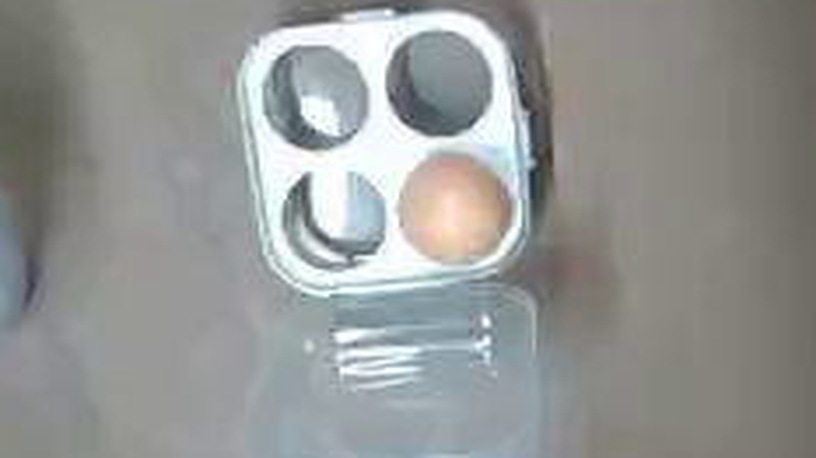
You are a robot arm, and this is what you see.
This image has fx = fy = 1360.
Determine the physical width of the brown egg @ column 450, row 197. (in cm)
The estimated width of the brown egg @ column 450, row 197 is 4.0 cm.

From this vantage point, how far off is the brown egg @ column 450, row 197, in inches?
The z-distance from the camera to the brown egg @ column 450, row 197 is 19.4 in.

